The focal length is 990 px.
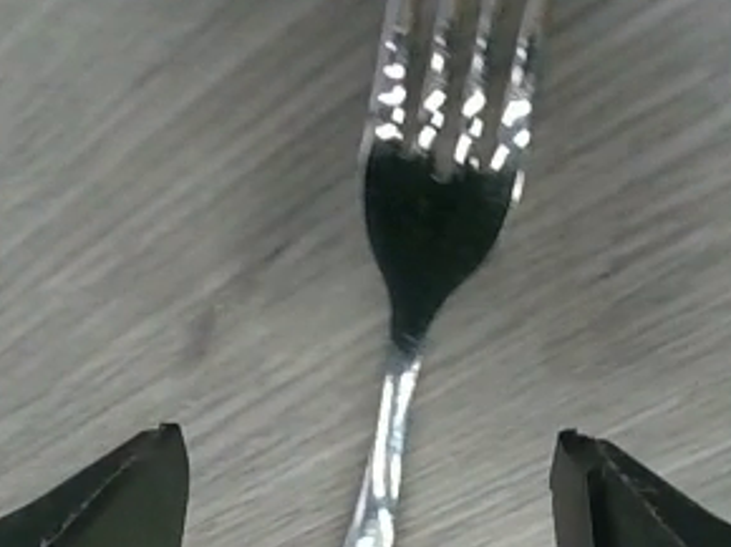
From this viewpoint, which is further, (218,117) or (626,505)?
(218,117)

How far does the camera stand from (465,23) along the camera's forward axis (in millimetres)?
137

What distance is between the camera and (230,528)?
7.67 inches

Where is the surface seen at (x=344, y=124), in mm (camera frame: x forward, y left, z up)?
(148, 3, 22)

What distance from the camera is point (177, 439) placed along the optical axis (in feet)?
0.480

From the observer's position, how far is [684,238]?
147 millimetres

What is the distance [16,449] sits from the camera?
0.636 ft

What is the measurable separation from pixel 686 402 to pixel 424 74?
70 mm

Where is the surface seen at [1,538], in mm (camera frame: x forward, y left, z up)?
(99, 37, -27)

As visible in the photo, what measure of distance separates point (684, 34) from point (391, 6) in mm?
39

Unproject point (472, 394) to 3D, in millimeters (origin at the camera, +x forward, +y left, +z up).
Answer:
(169, -18, -21)

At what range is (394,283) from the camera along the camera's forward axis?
6.21 inches

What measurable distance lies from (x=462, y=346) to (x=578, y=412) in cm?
2.3

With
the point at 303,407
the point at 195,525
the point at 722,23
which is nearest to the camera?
the point at 722,23

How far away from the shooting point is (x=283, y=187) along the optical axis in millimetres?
154

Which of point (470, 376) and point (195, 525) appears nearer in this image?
point (470, 376)

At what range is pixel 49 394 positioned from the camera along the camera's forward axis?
0.606 ft

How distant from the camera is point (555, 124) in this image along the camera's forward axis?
14.2 cm

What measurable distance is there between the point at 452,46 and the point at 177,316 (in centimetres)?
6.7

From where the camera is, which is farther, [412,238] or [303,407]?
[303,407]

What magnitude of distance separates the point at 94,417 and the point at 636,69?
4.54 inches

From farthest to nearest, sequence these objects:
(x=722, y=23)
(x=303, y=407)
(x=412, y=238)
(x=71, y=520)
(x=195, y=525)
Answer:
(x=195, y=525), (x=303, y=407), (x=412, y=238), (x=722, y=23), (x=71, y=520)

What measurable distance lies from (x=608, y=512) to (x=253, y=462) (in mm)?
80
